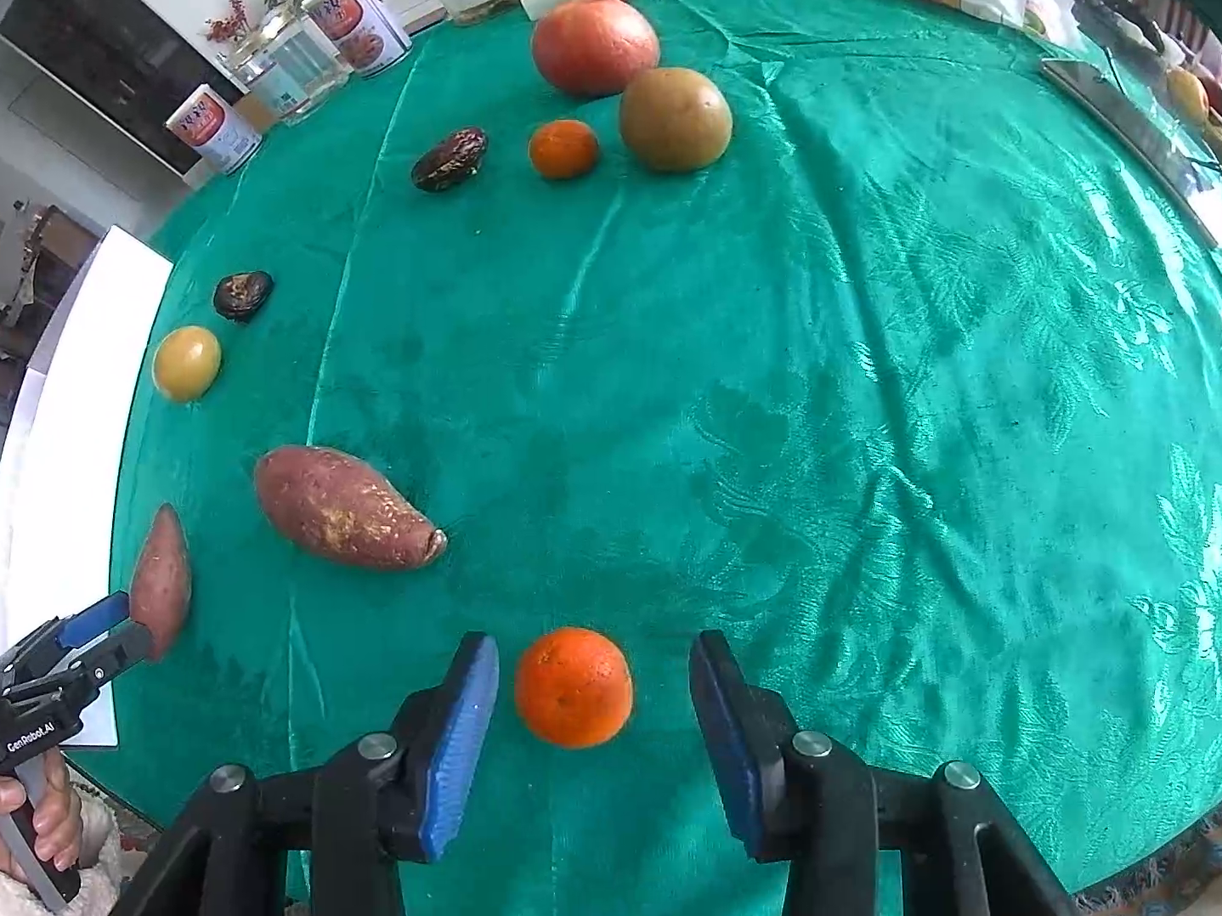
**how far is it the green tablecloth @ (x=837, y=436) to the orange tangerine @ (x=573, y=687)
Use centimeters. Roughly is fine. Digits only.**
11

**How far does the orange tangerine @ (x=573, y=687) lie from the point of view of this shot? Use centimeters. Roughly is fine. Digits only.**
10

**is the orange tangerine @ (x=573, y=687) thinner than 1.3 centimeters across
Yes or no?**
No.

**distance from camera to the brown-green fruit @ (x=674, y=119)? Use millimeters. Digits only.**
162

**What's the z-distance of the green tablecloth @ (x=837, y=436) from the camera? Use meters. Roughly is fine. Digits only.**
0.15

